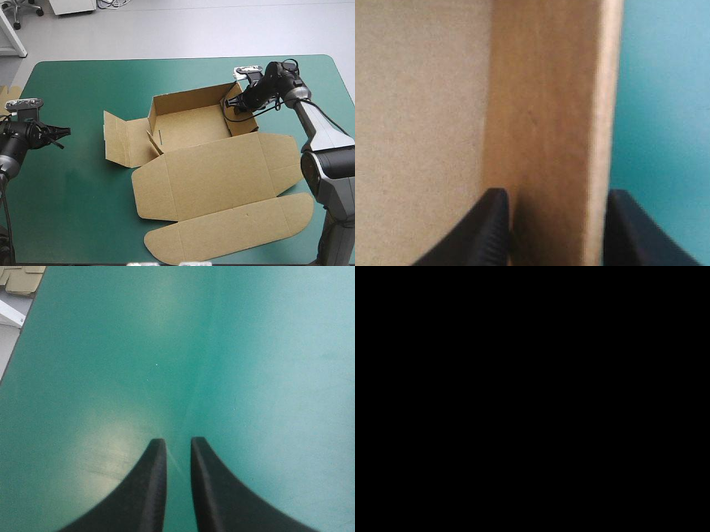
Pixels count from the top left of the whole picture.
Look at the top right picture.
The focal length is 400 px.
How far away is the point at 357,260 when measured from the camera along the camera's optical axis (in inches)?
8.28

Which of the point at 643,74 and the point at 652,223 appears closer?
the point at 652,223

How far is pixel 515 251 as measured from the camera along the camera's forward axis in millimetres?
135

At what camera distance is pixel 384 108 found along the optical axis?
194 millimetres

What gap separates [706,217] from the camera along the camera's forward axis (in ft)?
0.568

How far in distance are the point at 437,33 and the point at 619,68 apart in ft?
0.271

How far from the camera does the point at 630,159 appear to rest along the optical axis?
0.582ft

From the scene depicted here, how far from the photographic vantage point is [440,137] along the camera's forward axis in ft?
0.619

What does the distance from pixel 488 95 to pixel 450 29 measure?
0.034 m

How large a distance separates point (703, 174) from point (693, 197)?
0.011 metres

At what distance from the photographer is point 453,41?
7.07 inches

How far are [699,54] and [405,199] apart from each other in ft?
0.488

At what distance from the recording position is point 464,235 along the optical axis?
0.301 ft

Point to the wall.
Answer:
[554, 84]

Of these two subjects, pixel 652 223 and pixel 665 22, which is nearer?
pixel 652 223

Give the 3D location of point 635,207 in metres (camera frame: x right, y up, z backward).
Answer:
(0.027, -0.020, -0.106)

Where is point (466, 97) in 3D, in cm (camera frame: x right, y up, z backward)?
(-3.0, 1.6, -18.3)

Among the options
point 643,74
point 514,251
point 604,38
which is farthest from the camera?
point 643,74
